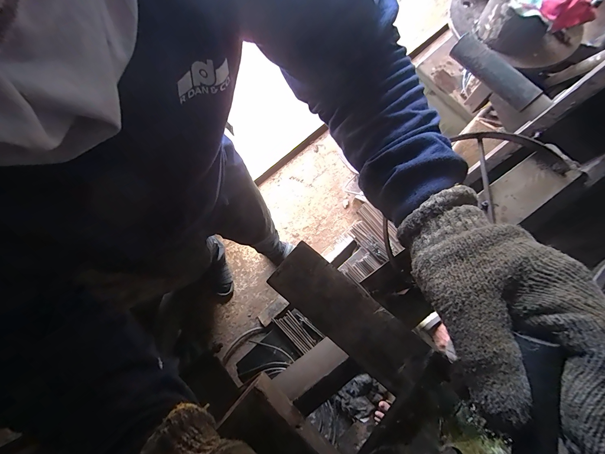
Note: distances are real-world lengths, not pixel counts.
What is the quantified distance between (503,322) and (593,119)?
0.574 m

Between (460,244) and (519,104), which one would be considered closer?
(460,244)

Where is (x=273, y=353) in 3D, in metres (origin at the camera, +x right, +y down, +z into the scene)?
(-0.081, 0.353, 0.767)

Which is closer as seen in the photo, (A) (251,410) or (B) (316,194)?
(A) (251,410)

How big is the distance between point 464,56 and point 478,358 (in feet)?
1.447

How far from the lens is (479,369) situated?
0.143 metres

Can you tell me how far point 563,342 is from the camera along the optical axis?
0.445 feet

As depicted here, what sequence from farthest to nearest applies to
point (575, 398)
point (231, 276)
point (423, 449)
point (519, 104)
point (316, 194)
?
point (316, 194) → point (231, 276) → point (519, 104) → point (423, 449) → point (575, 398)

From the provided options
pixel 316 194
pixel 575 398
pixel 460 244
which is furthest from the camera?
pixel 316 194

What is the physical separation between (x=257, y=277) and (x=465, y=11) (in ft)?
3.542

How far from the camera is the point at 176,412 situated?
0.189 metres

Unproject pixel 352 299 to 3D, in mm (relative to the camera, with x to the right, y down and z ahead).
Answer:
(43, 62, 233)

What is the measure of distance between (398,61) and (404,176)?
0.124 meters

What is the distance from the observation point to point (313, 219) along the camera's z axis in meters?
1.302

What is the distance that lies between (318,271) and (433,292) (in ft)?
0.317

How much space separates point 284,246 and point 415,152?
101.4cm

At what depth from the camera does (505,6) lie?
443 millimetres

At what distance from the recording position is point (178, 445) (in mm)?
172

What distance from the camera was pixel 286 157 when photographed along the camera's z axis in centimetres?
136.7

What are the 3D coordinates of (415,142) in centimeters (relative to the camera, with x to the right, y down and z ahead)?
(9.4, -7.0, 22.8)

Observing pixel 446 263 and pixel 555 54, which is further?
pixel 555 54

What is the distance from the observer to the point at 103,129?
0.152m

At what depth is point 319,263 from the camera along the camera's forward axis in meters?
0.243
